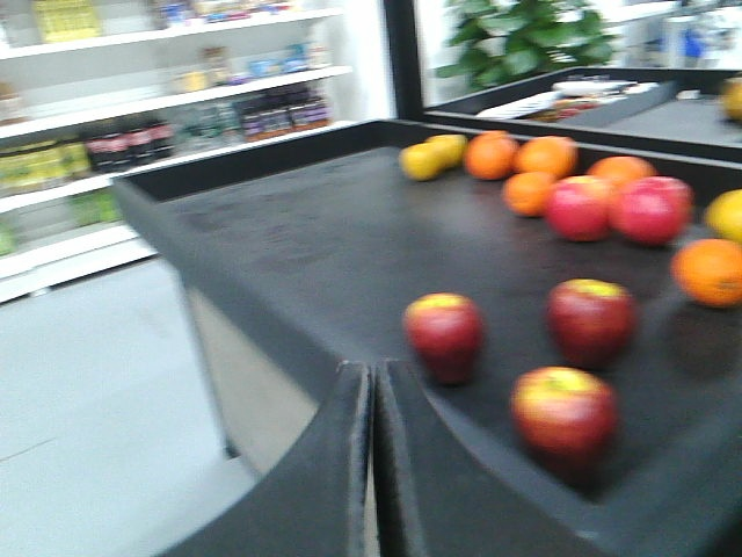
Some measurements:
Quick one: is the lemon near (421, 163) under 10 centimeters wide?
yes
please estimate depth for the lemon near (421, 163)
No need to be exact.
119 centimeters
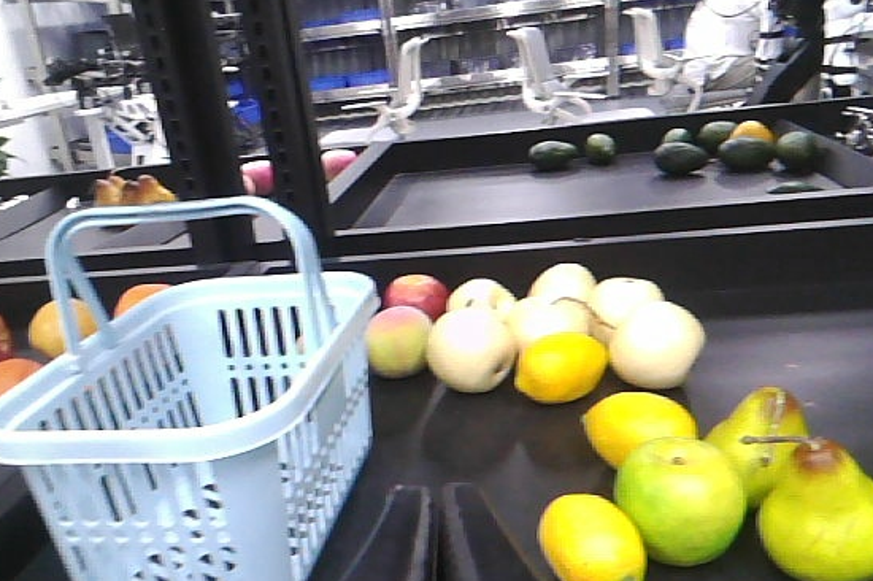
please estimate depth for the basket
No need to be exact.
42 centimeters
